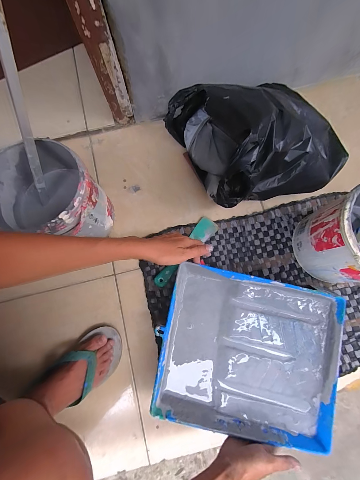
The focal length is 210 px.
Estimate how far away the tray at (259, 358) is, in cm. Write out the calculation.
Endpoints: (160, 334), (338, 373)
Physical size ≈ 36.5 cm
Apparent size = √((338 - 160)² + (373 - 334)²) = 182 px
Depth = focal length × physical size / apparent size = 210 × 36.5 / 182 = 42.1 cm
